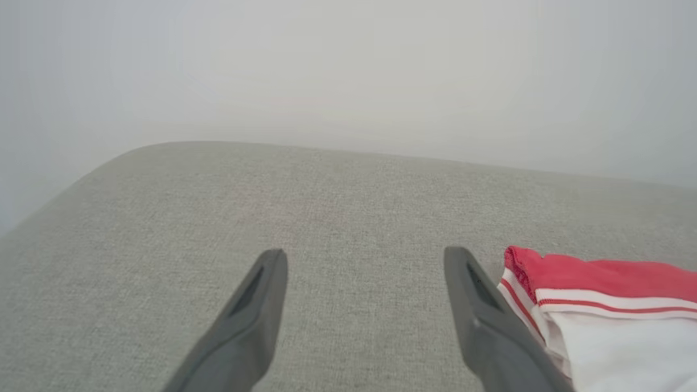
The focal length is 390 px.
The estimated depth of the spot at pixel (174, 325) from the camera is 9 in.
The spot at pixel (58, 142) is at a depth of 27 in.
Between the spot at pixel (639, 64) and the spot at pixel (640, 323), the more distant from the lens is the spot at pixel (639, 64).
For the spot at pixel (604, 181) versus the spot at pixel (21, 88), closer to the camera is the spot at pixel (604, 181).
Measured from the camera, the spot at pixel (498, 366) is 3 in away.
